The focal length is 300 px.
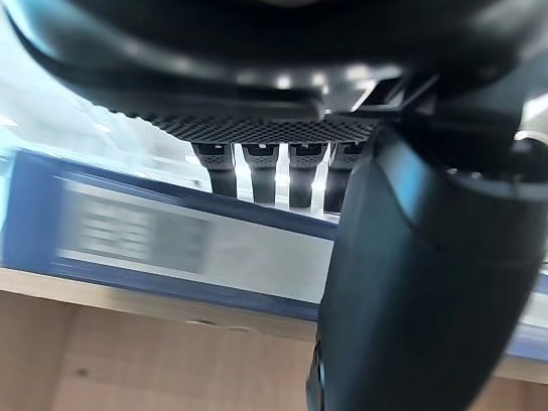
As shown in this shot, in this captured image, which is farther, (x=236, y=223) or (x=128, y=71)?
(x=236, y=223)

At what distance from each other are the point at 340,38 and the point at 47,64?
0.049m

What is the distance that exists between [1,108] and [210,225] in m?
0.338

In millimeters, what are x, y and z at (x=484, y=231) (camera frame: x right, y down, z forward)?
(30, 4, 43)

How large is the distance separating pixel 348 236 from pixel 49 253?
0.388 ft

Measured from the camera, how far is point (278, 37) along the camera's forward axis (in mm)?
47

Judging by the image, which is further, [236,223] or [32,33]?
[236,223]

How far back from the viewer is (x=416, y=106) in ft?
0.173

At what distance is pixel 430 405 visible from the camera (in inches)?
2.05

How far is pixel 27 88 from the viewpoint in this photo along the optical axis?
300mm

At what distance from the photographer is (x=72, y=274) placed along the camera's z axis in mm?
119

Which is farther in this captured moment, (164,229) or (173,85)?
(164,229)

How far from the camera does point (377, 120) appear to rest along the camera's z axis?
64mm

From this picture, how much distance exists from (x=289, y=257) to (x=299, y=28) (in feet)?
0.295

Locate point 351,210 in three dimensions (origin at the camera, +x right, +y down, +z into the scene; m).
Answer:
(0.015, 0.001, 0.060)

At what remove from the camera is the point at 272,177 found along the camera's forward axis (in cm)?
13.7

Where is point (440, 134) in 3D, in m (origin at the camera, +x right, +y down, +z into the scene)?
(0.028, -0.012, 0.051)

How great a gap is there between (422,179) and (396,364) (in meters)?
0.033

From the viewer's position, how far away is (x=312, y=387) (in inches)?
2.74

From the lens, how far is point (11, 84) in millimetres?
297
